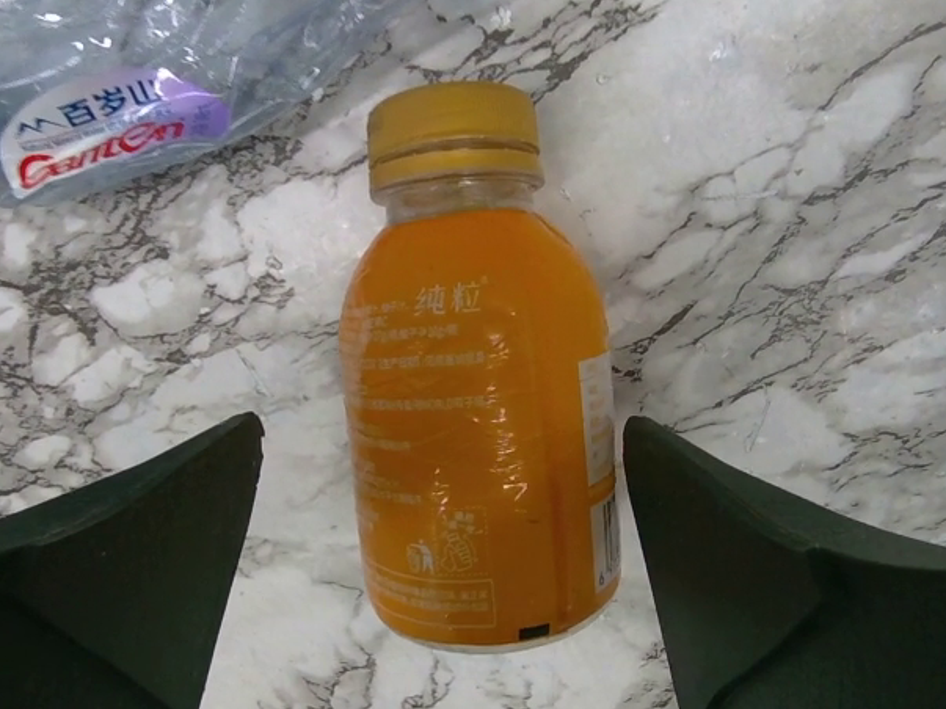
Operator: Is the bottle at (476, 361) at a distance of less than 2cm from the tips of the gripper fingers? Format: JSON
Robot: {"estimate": false}
